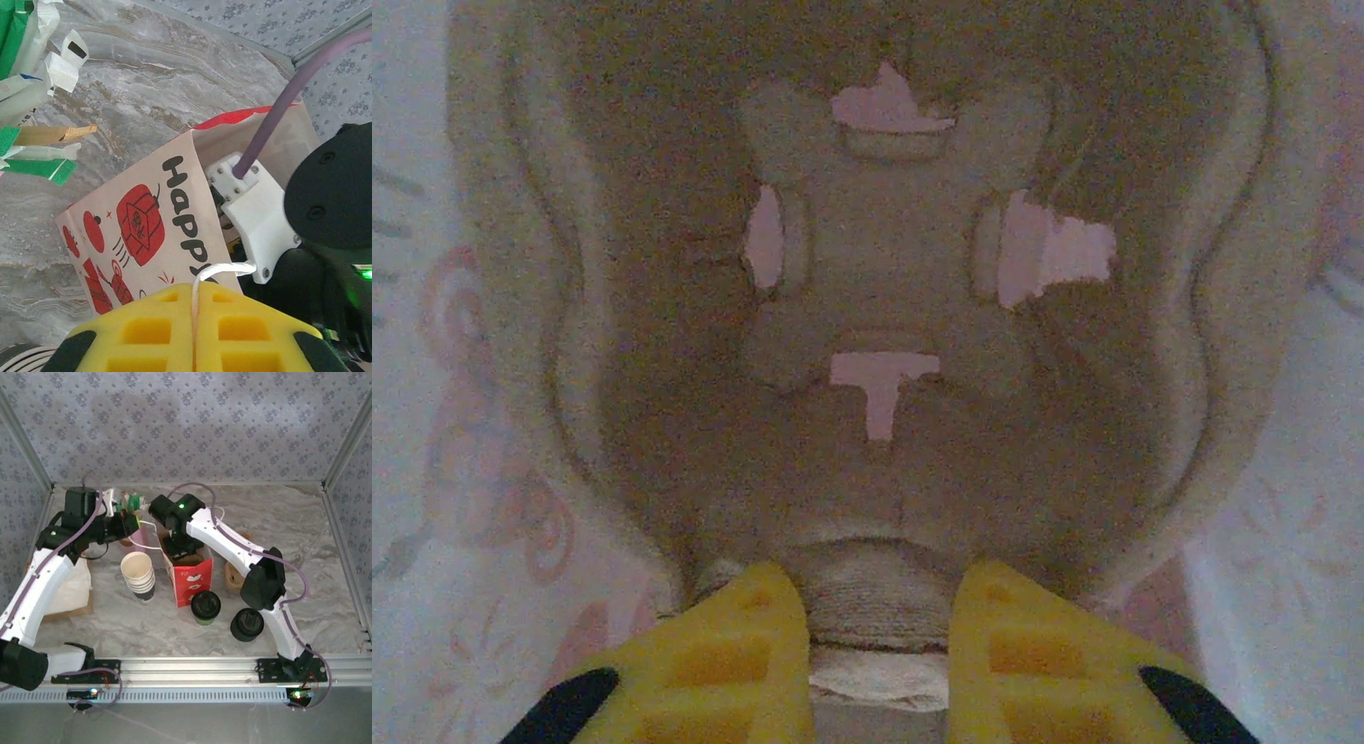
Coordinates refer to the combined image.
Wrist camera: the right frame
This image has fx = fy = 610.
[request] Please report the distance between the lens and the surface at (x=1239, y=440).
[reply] 8.3 centimetres
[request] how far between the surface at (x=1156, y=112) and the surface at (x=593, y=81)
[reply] 7.2 centimetres
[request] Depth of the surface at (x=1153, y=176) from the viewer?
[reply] 8.1 centimetres
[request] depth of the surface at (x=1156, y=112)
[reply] 7.9 centimetres
